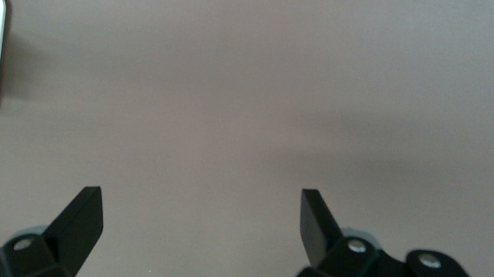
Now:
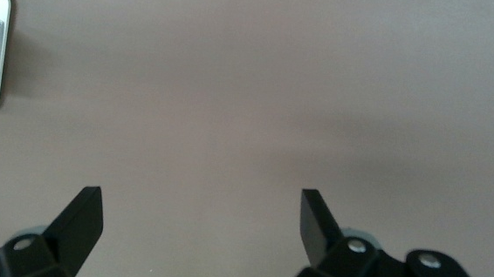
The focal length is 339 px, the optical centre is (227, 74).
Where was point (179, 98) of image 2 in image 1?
[175, 99]
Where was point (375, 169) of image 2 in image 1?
[373, 167]
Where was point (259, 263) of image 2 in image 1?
[258, 263]
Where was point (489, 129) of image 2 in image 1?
[486, 126]
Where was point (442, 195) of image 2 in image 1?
[440, 192]
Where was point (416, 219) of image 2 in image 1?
[415, 216]
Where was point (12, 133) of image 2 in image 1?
[9, 136]
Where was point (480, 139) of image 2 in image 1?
[478, 136]
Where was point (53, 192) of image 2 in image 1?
[51, 193]
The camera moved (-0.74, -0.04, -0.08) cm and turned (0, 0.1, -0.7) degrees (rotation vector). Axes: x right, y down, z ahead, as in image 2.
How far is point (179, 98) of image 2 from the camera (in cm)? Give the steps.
Match in image 1: (175, 99)
Lens distortion: small
Without the rotation = (175, 99) rotated by (0, -0.1, 0.7) degrees = (174, 98)
Shift in x = 174 - 179 = -5 px, too small to triangulate
Depth by eye ≈ 55.9 cm
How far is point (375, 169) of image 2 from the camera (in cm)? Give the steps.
Match in image 1: (373, 167)
Lens distortion: small
Without the rotation = (373, 167) rotated by (0, -0.1, 0.7) degrees = (371, 169)
Shift in x = 371 - 375 = -4 px, too small to triangulate
Depth by eye ≈ 56.5 cm
